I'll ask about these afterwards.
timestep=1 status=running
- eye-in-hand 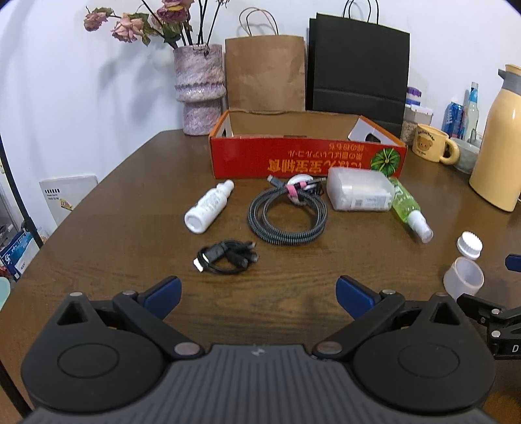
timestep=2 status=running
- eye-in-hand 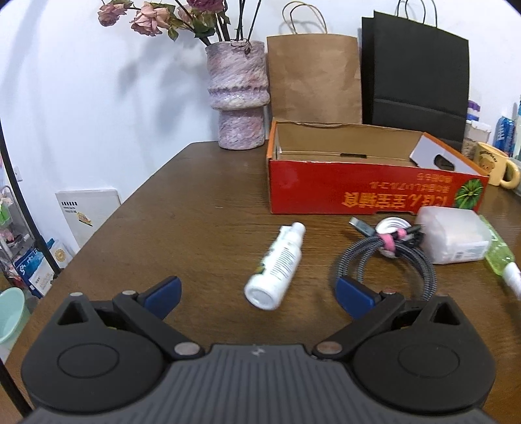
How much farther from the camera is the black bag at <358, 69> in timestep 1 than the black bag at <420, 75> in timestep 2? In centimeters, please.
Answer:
11.5 centimeters
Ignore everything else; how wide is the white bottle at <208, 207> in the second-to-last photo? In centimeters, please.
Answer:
2.9 centimeters
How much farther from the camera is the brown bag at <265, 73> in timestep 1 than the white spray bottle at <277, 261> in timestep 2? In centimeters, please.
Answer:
35.2 centimeters
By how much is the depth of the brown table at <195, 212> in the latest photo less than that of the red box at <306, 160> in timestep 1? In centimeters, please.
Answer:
5.4 centimeters
